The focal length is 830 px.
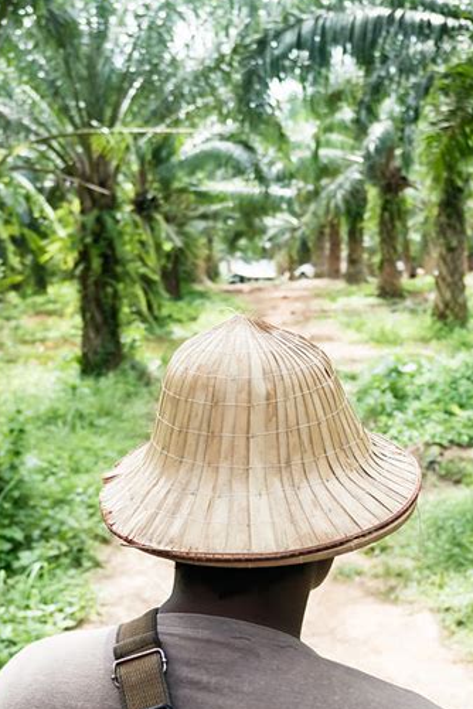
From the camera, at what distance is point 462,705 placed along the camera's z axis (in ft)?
12.4

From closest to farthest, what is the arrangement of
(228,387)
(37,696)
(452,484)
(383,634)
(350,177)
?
1. (37,696)
2. (228,387)
3. (383,634)
4. (452,484)
5. (350,177)

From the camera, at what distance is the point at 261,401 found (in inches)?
54.4

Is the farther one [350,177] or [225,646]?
[350,177]

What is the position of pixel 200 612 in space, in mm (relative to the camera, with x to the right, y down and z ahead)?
(-56, 398, 1277)

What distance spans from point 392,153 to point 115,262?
8175 mm

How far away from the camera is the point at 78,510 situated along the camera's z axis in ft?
19.6

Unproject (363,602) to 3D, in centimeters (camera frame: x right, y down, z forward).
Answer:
(75, 147, 491)

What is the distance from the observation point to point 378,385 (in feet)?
28.6

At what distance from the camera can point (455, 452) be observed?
7.05 metres

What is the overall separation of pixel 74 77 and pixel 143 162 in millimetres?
4118

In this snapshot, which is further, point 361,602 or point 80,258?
point 80,258

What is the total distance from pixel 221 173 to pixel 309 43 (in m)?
11.7

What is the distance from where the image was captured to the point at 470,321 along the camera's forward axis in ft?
44.8

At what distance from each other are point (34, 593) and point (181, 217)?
51.1 feet

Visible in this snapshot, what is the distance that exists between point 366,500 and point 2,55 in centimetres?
725

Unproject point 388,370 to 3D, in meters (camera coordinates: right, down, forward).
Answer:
(1.65, 0.17, 9.03)

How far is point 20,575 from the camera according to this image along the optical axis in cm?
505

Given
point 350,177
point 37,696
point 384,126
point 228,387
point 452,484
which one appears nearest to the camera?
point 37,696

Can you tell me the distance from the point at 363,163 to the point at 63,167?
787 centimetres

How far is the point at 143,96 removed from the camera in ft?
34.8

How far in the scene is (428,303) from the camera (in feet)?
56.6

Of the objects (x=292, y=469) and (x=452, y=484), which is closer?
(x=292, y=469)
